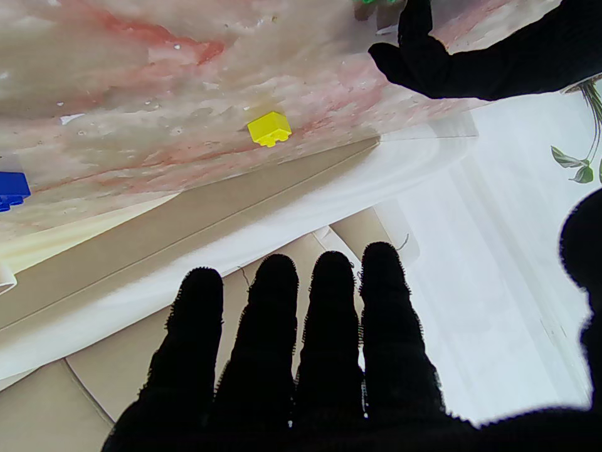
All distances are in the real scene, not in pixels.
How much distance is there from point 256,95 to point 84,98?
12.1 cm

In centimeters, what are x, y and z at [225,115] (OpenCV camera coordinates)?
(-6.5, -9.7, 30.6)

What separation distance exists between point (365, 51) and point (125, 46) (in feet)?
0.57

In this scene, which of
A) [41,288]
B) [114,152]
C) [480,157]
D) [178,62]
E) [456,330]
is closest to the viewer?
[178,62]

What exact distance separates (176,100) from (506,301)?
68.2cm

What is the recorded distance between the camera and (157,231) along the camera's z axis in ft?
1.68

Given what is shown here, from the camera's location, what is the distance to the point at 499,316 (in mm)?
641

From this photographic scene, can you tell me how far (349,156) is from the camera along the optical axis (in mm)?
612

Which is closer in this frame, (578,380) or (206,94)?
(206,94)

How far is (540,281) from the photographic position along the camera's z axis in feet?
2.22

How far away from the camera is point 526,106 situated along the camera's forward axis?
29.30 inches

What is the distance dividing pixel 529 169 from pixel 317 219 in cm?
51.0

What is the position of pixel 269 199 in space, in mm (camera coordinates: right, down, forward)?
(-50, -42, 556)

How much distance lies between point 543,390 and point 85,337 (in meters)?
0.80

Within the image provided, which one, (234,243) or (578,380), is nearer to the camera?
(234,243)

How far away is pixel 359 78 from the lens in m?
0.32

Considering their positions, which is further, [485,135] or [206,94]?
[485,135]

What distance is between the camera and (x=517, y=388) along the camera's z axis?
0.62 metres

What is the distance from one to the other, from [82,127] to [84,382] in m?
0.37

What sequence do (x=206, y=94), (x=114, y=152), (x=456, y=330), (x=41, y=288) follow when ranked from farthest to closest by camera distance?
(x=456, y=330), (x=41, y=288), (x=114, y=152), (x=206, y=94)

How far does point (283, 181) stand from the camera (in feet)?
1.86

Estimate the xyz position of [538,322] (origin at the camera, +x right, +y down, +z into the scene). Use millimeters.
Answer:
(484, 197, 660)

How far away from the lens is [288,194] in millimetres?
567
